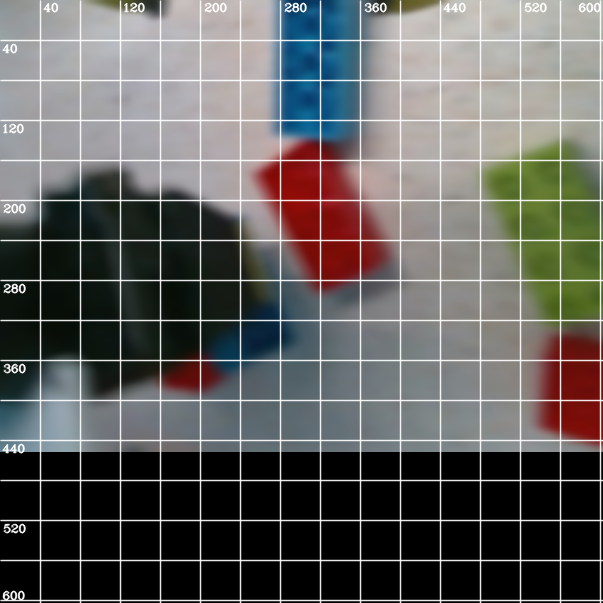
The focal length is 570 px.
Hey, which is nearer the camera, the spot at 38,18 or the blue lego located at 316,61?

The blue lego located at 316,61 is the nearer one.

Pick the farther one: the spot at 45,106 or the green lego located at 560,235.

Looks like the spot at 45,106.

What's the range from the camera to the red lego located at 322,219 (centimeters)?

The red lego located at 322,219 sits about 25.2 cm away.

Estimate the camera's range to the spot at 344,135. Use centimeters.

Close to 24.2 cm.

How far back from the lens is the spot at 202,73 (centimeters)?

About 29.5 cm from the camera.

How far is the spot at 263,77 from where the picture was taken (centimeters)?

Looks like 27.7 cm.

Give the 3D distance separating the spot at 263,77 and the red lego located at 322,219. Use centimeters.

Straight line: 8.1 cm.

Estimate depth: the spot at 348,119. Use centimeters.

Close to 24.4 cm.

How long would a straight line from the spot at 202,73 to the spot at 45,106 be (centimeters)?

That's roughly 13.7 cm.

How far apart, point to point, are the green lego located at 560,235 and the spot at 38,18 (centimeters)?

It's about 33.4 cm.

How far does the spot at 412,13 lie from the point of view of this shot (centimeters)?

Looks like 23.6 cm.

